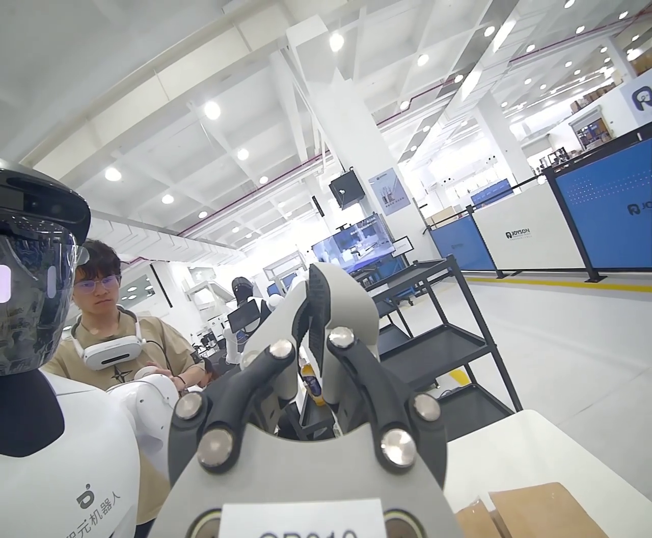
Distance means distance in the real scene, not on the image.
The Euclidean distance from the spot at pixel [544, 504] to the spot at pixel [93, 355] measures 106.1 centimetres.
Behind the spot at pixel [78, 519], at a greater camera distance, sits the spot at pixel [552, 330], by 157.7 centimetres.
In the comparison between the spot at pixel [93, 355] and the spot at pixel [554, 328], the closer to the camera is the spot at pixel [93, 355].
